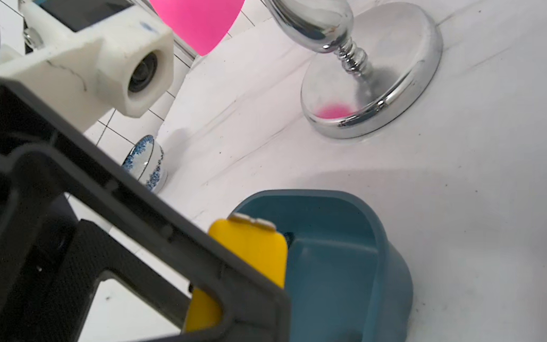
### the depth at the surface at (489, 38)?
around 32.5 cm

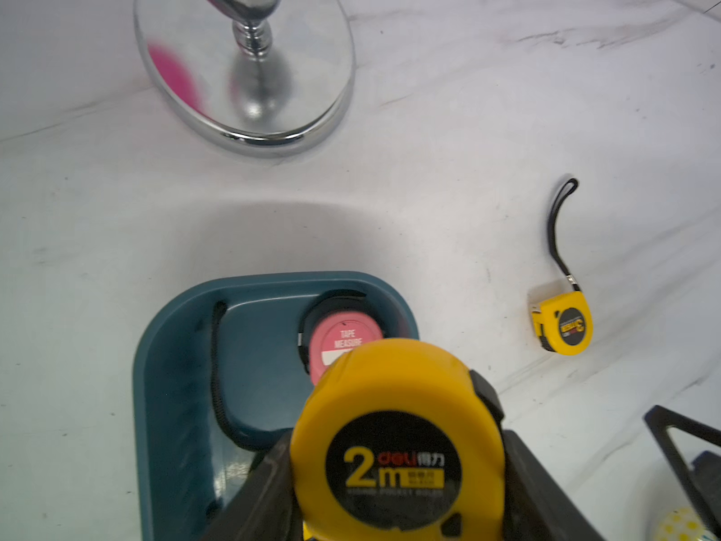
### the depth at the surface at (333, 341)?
around 23.3 cm

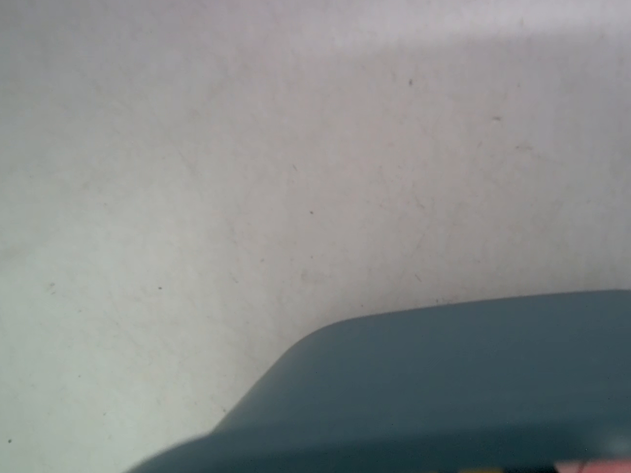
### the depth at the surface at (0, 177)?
around 11.4 cm

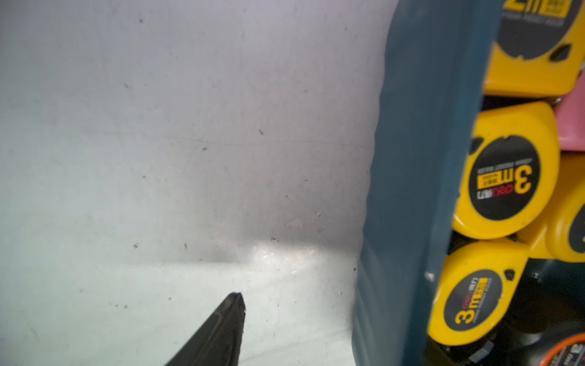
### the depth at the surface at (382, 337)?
around 8.6 cm

